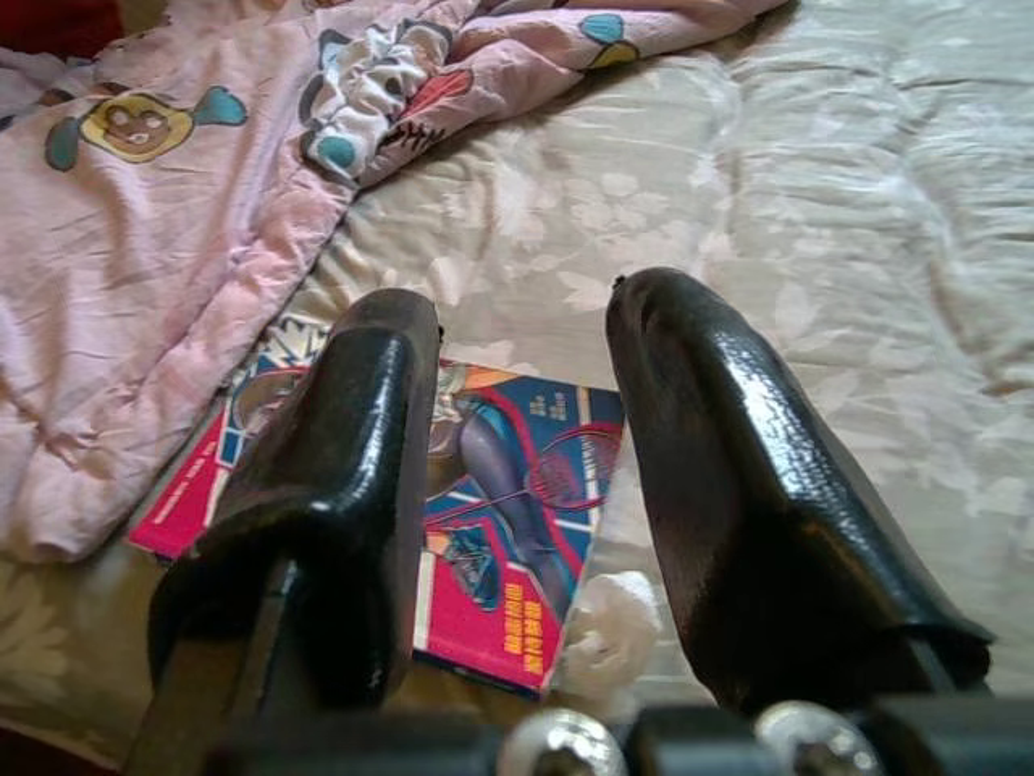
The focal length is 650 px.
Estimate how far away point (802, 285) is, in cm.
39.3
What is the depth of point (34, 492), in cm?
31.0
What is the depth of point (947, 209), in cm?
43.0
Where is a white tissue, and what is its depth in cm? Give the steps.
Pixel: (616, 618)
Opposite edges: (602, 696), (623, 572)
Span in the image = √((623 - 602)² + (696 - 572)²) = 126 px
Actual span ≈ 4.6 cm
Depth = focal length · actual span / span in the image = 650 · 4.6 / 126 = 23.7 cm
